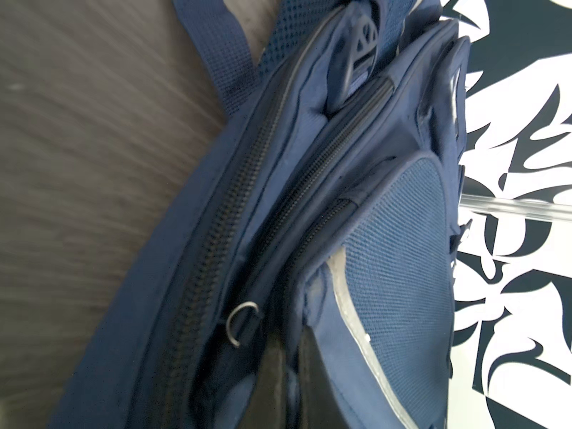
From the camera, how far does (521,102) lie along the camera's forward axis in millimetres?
418

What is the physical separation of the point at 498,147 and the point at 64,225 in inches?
28.75

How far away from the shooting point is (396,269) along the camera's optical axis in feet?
0.485

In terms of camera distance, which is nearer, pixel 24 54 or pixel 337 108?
pixel 24 54

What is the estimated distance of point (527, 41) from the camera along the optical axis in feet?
1.082

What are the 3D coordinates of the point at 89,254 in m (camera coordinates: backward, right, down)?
(-0.087, -0.070, 0.013)

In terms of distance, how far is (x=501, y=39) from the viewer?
33.8cm

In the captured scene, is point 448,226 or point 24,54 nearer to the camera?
point 24,54

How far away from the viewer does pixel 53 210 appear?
78mm

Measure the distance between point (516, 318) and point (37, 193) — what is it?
914mm

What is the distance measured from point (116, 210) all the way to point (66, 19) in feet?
0.187

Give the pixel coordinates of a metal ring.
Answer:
(241,323)

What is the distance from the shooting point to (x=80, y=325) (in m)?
0.089

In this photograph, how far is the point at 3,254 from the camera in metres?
0.071

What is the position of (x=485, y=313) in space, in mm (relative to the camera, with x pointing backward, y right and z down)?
(-667, 552, 255)

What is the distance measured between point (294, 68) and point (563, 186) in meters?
0.820

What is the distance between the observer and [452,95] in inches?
6.67

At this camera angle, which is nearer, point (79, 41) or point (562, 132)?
point (79, 41)
